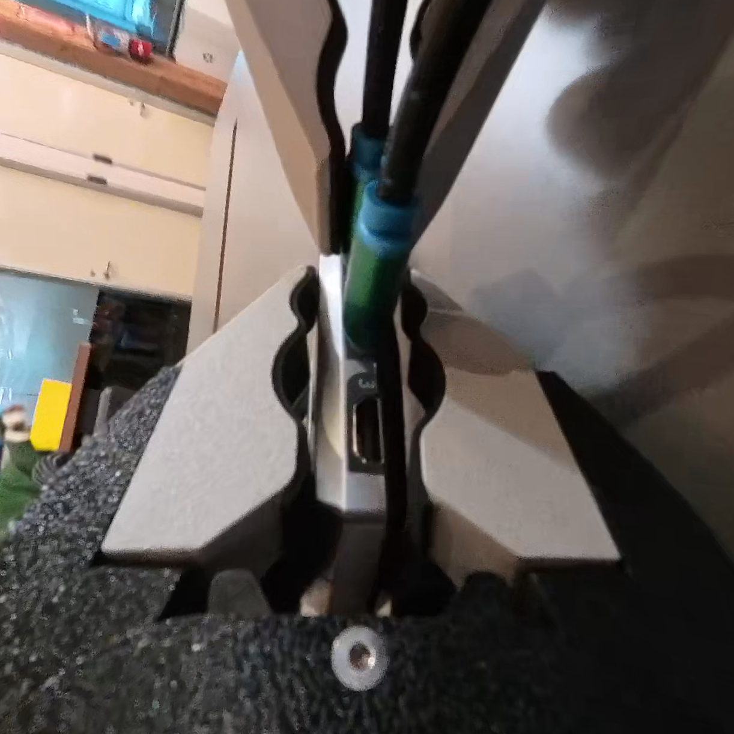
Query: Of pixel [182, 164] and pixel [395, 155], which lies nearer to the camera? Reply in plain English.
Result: Comparing pixel [182, 164] with pixel [395, 155], the nearer to the camera is pixel [395, 155].
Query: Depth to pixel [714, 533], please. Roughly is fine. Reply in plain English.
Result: Relative to the camera, pixel [714, 533] sits at a depth of 8 centimetres.
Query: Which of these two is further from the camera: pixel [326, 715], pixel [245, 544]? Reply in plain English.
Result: Of pixel [326, 715] and pixel [245, 544], the one sitting further away is pixel [245, 544].
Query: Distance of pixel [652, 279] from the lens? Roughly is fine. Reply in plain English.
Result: From where the picture was taken, pixel [652, 279] is about 10 centimetres away.
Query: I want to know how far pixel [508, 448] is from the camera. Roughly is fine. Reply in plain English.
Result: The distance from the camera to pixel [508, 448] is 8 centimetres.
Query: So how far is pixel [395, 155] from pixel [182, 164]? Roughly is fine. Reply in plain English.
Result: Pixel [395, 155] and pixel [182, 164] are 518 centimetres apart.
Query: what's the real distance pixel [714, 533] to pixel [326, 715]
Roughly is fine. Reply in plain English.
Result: The actual distance between pixel [714, 533] and pixel [326, 715] is close to 7 centimetres.
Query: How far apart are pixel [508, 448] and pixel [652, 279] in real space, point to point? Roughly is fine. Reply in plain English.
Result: Taking depth into account, pixel [508, 448] and pixel [652, 279] are 5 centimetres apart.
